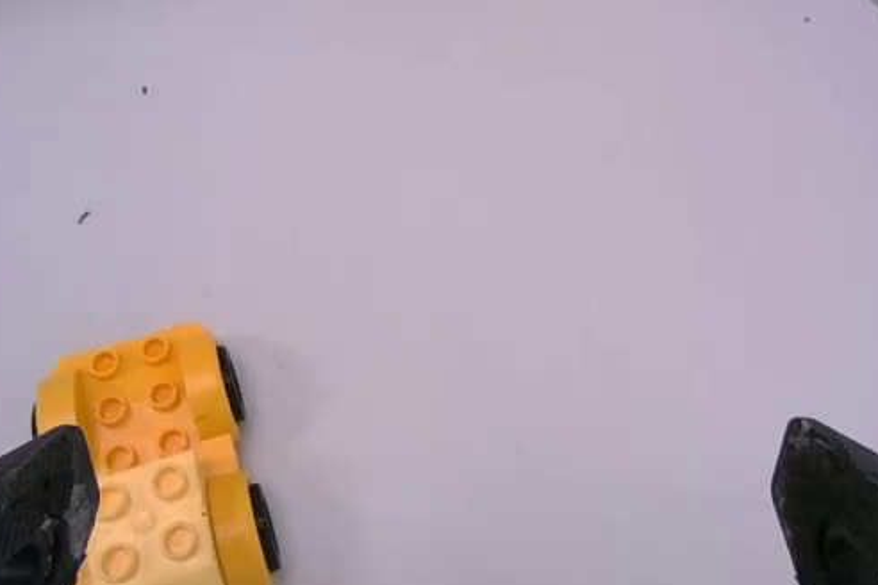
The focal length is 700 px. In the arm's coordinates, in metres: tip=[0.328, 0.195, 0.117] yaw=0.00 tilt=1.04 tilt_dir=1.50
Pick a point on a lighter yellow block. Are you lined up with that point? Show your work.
Lighter yellow block: at (154, 539)
Spot straight below the gripper: (383, 579)
Offset right in the picture ~ -0.064 m
Offset up in the picture ~ 0.005 m
Picture right, in the arm's axes = (cos(yaw), sin(yaw)) = (cos(0.00), sin(0.00)) = (1.000, 0.000)
Picture up, in the arm's axes = (-sin(yaw), cos(yaw)) = (0.000, 1.000)
Move = offset right * picture right + offset up * picture up = -0.064 * (1.000, 0.000) + 0.005 * (0.000, 1.000) = (-0.064, 0.005) m
Target = tip + move = (0.328, 0.195) + (-0.064, 0.005) = (0.264, 0.200) m
Length of the move = sqrt((-0.064)**2 + 0.005**2) = 0.064 m
Lined up (within 0.02 m)? 0.064 >= 0.02, so no
